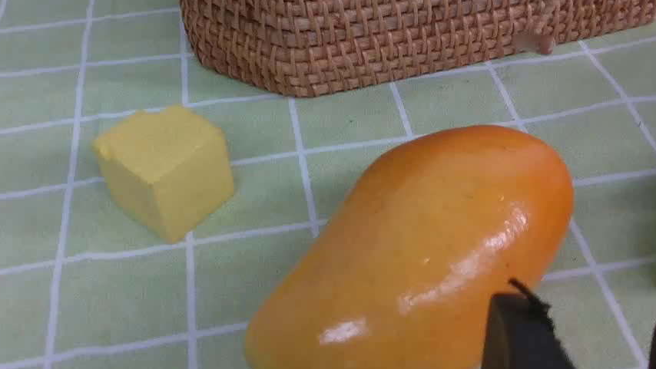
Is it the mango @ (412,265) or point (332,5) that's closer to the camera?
the mango @ (412,265)

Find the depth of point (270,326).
7.9 in

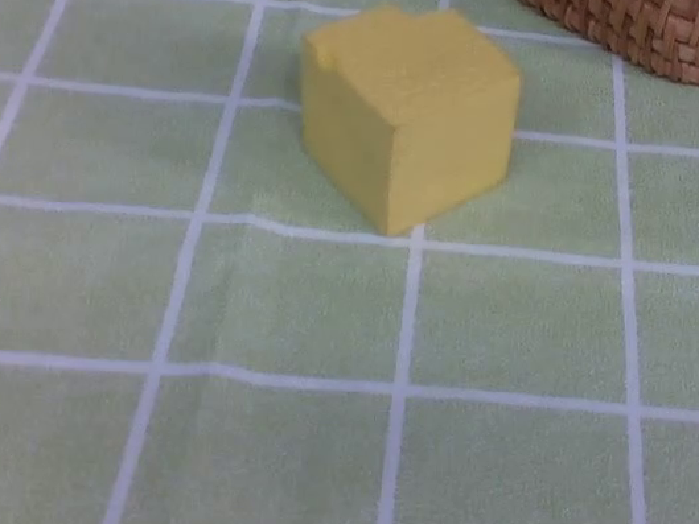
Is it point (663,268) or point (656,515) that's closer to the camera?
point (656,515)

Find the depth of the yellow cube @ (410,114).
9.7 in

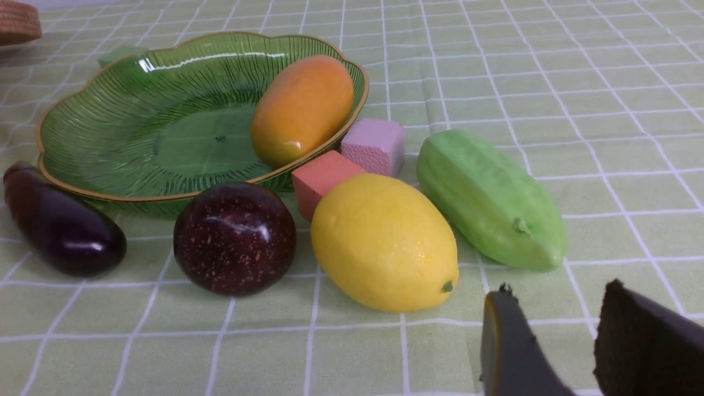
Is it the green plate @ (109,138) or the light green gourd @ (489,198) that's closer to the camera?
the light green gourd

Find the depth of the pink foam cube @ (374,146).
13.7 in

